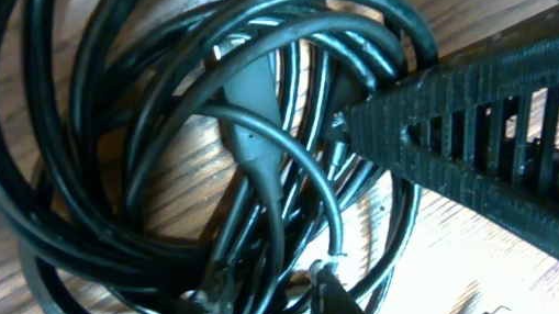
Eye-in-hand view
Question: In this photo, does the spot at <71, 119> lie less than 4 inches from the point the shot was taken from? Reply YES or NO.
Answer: YES

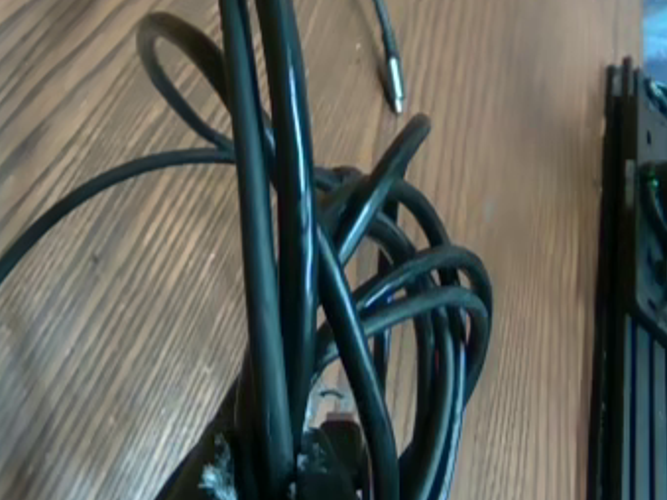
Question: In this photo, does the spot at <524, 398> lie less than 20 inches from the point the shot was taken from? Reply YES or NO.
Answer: YES

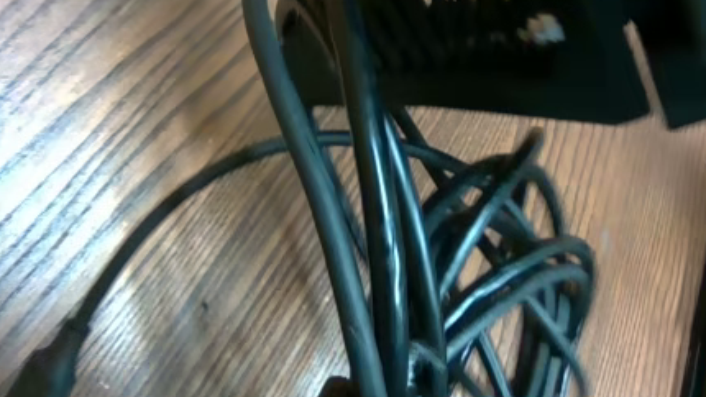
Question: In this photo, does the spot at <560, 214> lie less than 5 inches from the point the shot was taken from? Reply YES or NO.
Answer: NO

